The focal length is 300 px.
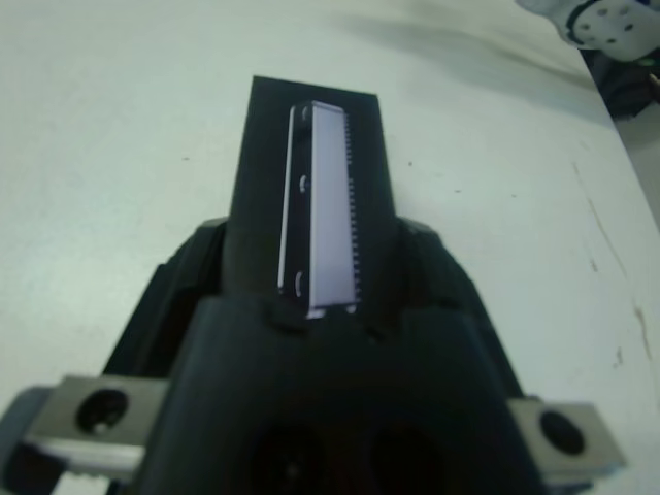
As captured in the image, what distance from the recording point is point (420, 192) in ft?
0.584

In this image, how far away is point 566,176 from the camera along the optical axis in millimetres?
203

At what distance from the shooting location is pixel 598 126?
0.234 m

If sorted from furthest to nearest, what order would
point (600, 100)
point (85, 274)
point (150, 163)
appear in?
point (600, 100) → point (150, 163) → point (85, 274)

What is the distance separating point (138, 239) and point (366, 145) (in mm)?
111

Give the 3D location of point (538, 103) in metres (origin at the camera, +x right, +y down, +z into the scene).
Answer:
(0.172, -0.112, 0.231)

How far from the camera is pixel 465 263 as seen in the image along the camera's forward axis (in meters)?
0.164

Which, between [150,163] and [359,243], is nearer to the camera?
[359,243]

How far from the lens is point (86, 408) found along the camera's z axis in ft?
0.161

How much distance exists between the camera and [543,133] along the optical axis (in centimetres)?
21.7

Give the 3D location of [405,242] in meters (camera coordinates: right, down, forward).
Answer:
(0.029, -0.002, 0.096)

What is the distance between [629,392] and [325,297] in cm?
18.0

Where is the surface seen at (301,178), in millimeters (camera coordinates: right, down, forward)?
(-4, -24, 103)

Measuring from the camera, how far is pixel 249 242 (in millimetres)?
90

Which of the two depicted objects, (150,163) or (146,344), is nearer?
(146,344)

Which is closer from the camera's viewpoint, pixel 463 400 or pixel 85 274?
pixel 463 400

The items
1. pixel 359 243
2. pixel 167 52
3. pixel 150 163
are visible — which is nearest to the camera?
pixel 359 243

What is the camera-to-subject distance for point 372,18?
0.787 feet

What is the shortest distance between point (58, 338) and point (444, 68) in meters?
0.286

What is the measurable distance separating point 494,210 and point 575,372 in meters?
0.093

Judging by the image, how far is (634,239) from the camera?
0.625ft

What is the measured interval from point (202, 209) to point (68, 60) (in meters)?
0.134

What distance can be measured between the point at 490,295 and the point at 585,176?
130 millimetres
